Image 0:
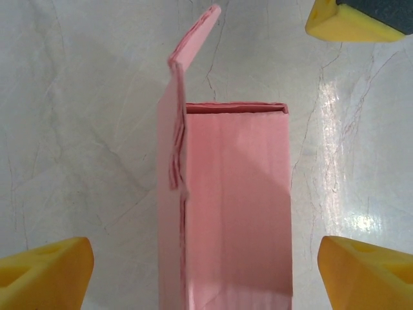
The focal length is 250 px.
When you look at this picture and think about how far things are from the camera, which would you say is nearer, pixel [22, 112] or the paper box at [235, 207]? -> The paper box at [235, 207].
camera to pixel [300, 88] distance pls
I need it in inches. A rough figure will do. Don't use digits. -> Seven inches.
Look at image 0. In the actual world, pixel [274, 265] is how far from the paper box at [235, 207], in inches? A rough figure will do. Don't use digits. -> One inch.
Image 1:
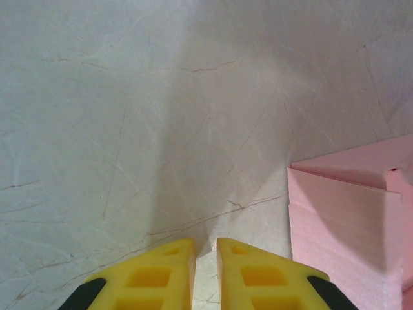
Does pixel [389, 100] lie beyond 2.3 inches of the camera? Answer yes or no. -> Yes.
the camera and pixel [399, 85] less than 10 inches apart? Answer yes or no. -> Yes.
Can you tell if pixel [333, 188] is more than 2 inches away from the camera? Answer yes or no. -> Yes.
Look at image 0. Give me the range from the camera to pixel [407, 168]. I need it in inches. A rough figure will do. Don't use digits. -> Seven inches.
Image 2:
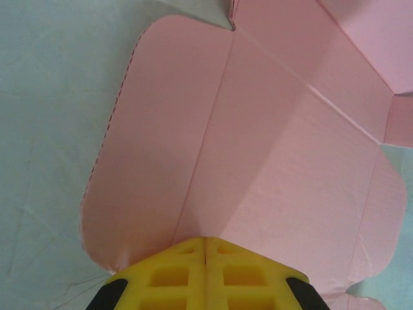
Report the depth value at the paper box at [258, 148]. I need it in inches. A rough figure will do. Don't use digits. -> Four inches.
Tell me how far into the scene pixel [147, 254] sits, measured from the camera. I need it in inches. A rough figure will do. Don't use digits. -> Three inches.
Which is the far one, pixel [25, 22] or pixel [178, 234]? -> Pixel [178, 234].
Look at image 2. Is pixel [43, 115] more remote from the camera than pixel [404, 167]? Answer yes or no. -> No.
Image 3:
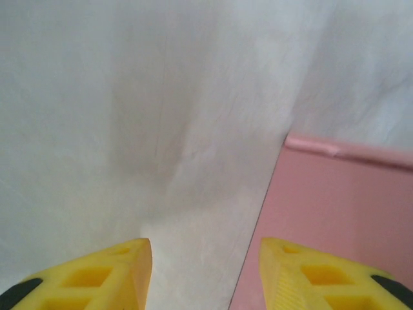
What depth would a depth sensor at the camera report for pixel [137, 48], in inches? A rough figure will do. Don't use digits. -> Three inches.
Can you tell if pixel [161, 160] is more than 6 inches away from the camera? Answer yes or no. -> No.
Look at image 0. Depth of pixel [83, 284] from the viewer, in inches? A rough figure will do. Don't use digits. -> Three inches.
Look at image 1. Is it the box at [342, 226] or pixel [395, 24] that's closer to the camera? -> The box at [342, 226].
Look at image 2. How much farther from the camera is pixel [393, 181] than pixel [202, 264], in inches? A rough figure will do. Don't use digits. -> Five inches.
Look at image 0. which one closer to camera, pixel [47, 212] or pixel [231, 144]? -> Pixel [231, 144].
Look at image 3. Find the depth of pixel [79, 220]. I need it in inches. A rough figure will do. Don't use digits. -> Four inches.
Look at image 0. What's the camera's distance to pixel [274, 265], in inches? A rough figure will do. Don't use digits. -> Three inches.
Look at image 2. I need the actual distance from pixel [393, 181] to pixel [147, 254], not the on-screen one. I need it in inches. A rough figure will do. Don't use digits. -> Eight inches.
